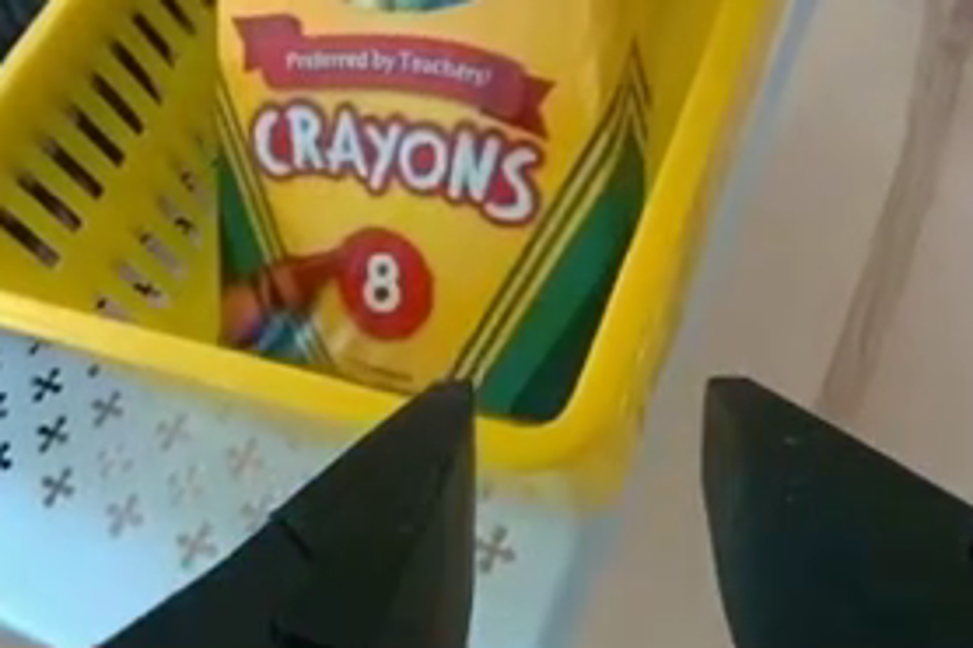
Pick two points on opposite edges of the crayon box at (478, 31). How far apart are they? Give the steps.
Actual size ≈ 6.4 cm
Endpoints: (217, 19), (630, 38)
Size in pixels = √((630 - 217)² + (38 - 19)²) = 413 px
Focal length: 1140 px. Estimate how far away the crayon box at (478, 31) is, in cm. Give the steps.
Depth = focal length · actual size / size in pixels = 1140 · 6.4 / 413 = 17.7 cm
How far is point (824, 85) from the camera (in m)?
0.380
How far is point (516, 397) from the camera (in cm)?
16.3
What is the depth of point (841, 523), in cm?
7.5
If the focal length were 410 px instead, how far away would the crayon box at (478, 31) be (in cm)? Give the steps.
Depth = focal length · actual size / size in pixels = 410 · 6.4 / 413 = 6.4 cm
